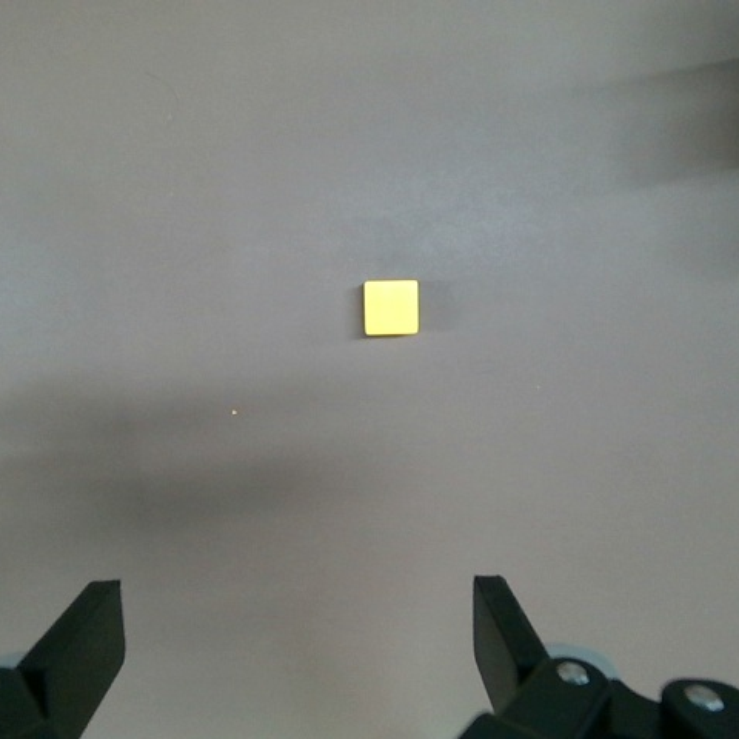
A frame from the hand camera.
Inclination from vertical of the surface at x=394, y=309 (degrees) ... 86
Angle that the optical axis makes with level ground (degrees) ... 82
